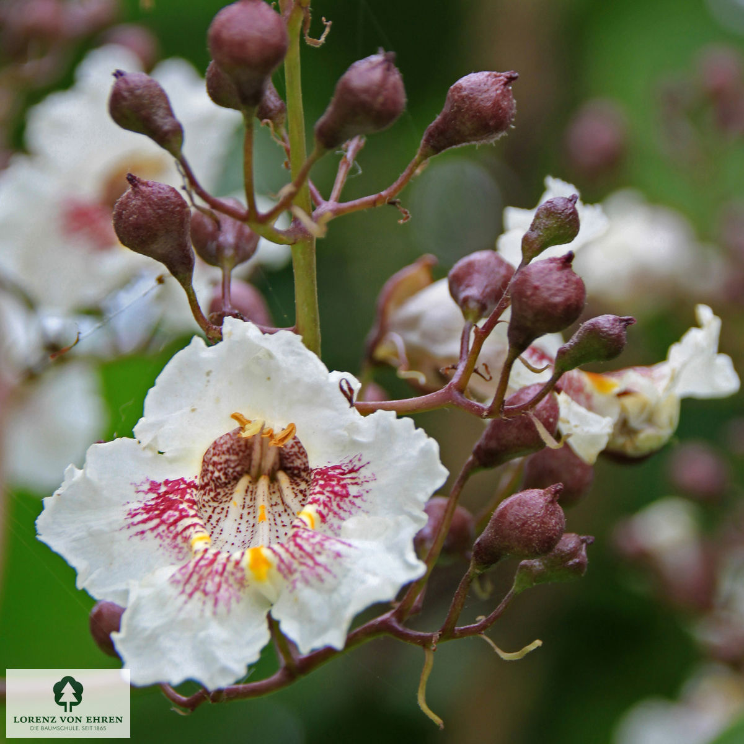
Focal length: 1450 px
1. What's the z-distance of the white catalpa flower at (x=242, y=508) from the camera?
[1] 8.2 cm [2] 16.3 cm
2
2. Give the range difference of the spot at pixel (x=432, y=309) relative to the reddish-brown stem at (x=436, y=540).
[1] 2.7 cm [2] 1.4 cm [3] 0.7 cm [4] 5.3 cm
1
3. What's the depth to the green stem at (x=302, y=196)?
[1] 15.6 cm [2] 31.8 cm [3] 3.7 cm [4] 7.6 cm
1
